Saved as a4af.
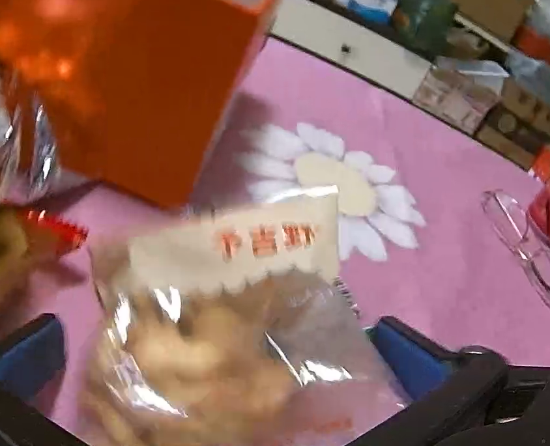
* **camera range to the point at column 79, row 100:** 198 millimetres
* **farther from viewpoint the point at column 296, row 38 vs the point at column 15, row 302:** The point at column 296, row 38
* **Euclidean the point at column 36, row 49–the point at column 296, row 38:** 1417 millimetres
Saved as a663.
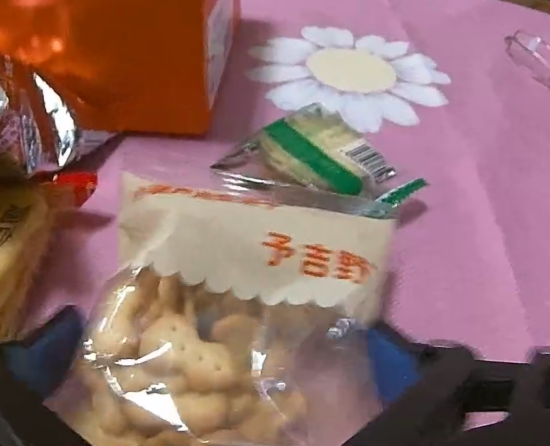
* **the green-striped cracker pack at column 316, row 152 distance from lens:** 192 millimetres
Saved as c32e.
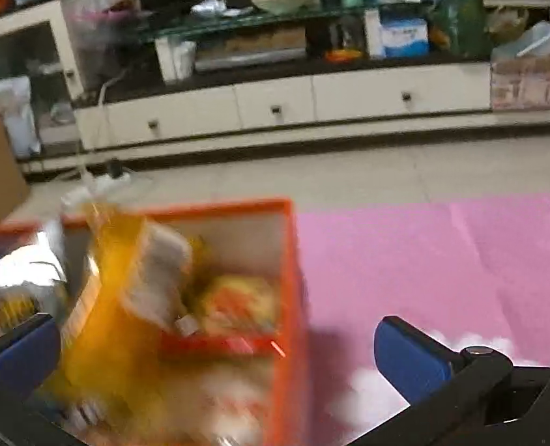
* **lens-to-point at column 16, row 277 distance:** 230 millimetres
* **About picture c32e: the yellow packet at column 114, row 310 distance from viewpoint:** 197 millimetres
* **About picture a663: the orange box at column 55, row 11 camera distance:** 189 millimetres
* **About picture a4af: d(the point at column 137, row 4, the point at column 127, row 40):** 16 millimetres
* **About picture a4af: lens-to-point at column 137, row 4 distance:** 171 millimetres
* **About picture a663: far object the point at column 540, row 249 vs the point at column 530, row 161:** The point at column 530, row 161
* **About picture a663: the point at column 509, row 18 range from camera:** 440 millimetres
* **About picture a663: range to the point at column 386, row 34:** 358 millimetres
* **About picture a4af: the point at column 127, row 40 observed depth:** 180 millimetres
